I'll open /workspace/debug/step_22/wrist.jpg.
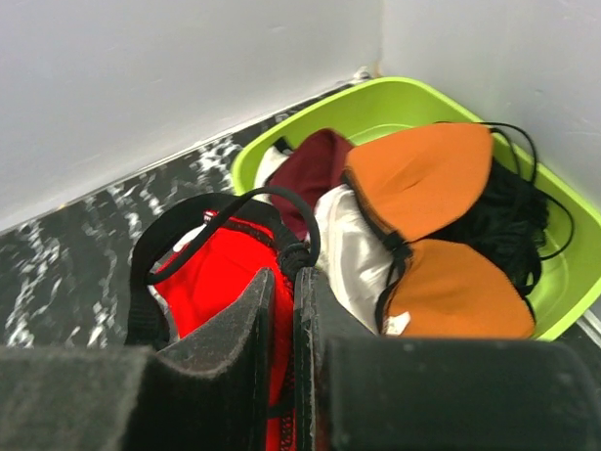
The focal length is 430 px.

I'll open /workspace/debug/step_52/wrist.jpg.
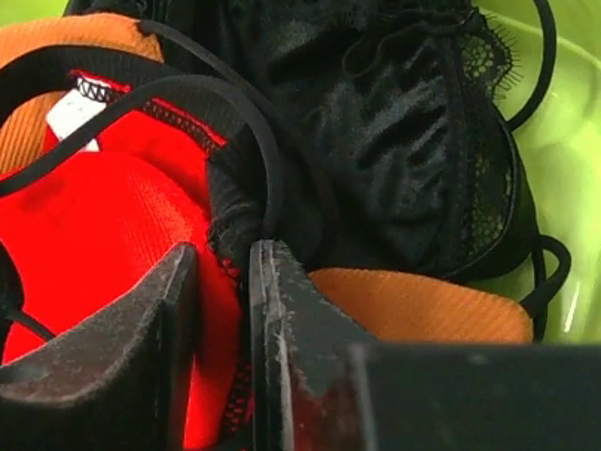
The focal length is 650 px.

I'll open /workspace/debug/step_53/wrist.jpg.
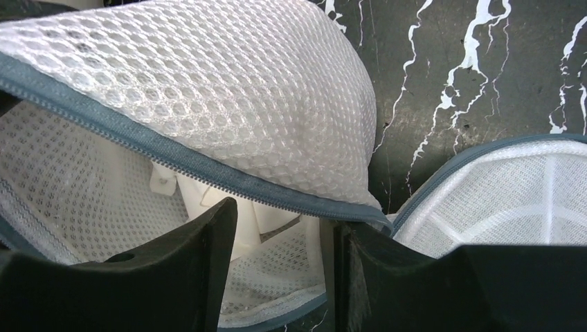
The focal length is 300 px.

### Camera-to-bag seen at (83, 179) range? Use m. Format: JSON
{"value_m": 0.137}

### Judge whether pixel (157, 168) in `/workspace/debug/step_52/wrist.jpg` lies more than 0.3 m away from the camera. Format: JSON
{"value": false}

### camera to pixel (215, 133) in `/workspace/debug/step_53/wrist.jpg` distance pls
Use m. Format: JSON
{"value_m": 0.078}

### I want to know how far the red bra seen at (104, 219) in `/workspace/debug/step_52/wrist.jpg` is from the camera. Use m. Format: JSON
{"value_m": 0.172}

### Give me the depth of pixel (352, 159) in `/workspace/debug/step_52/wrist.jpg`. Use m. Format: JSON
{"value_m": 0.221}

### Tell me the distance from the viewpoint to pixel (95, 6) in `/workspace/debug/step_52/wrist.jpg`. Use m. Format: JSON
{"value_m": 0.221}

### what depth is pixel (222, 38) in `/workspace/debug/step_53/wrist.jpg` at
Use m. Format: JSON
{"value_m": 0.095}

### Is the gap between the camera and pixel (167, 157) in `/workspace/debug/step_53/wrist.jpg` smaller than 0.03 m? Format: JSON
{"value": false}

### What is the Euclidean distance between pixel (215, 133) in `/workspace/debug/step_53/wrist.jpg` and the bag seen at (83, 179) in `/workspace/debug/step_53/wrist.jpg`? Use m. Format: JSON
{"value_m": 0.098}

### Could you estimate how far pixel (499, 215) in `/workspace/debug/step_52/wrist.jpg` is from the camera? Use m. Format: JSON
{"value_m": 0.200}

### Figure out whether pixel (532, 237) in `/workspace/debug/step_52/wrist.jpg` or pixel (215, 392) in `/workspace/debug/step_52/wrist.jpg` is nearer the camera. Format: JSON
{"value": "pixel (215, 392) in `/workspace/debug/step_52/wrist.jpg`"}

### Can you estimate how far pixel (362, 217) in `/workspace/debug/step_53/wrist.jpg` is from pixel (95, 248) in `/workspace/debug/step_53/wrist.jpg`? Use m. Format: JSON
{"value_m": 0.125}

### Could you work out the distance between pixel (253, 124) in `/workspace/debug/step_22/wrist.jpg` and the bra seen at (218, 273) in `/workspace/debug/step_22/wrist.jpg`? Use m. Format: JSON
{"value_m": 0.497}

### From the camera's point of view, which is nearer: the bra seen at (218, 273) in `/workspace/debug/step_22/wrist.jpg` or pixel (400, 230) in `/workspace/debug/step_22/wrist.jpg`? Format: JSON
{"value": "bra seen at (218, 273) in `/workspace/debug/step_22/wrist.jpg`"}

